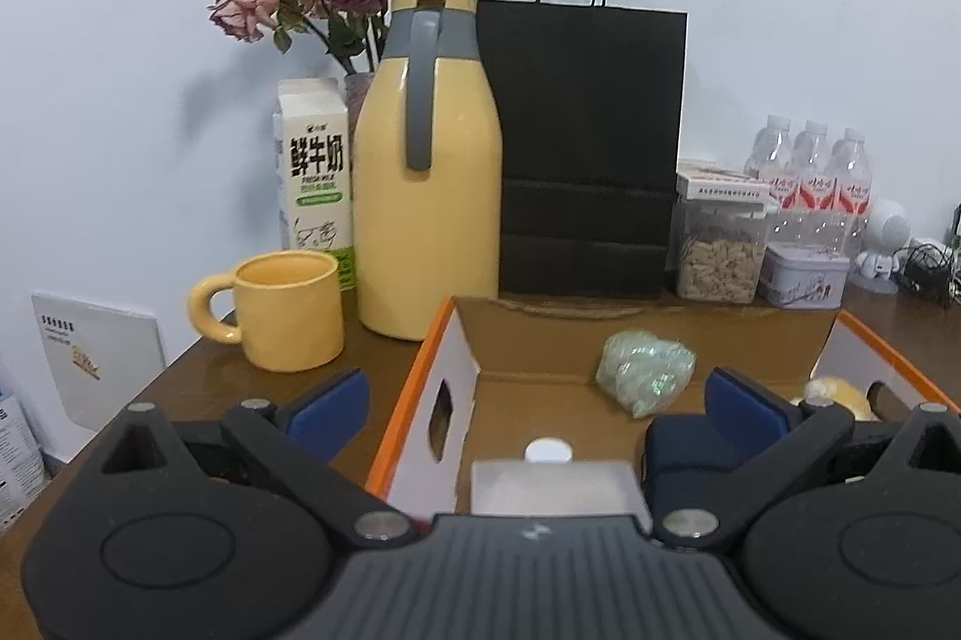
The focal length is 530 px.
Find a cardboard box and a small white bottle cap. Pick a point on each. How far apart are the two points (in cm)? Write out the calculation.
Cardboard box: at (499, 376), depth ~ 40.7 cm
Small white bottle cap: at (546, 449), depth ~ 31.6 cm
Difference in the image plane ~ 4.4 cm
Depth difference = 40.7 - 31.6 = 9.1 cm
Distance = sqrt(difference in the image plane**2 + depth difference**2) = sqrt(4.4**2 + 9.1**2) = 10.1 cm
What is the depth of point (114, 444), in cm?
6.5
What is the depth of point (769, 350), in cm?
40.4
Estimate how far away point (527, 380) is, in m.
0.41
